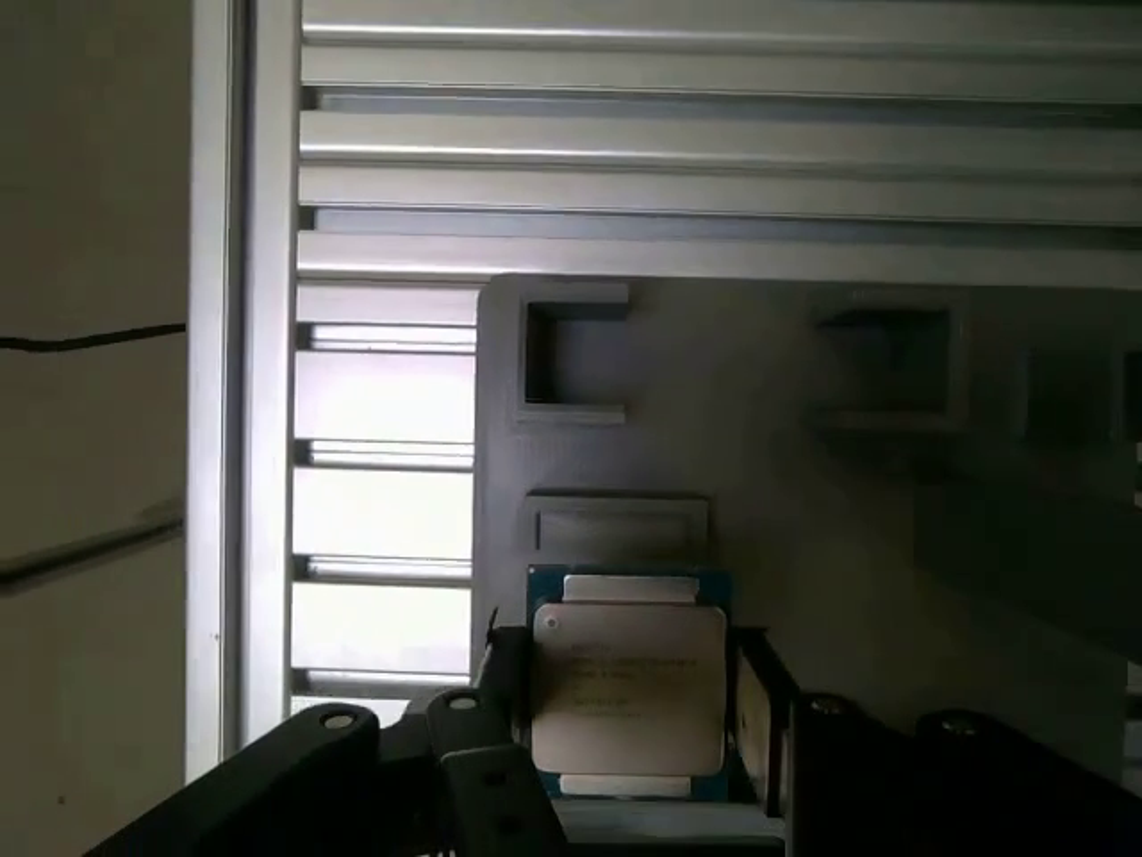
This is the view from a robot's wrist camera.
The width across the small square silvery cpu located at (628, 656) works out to 4 centimetres.
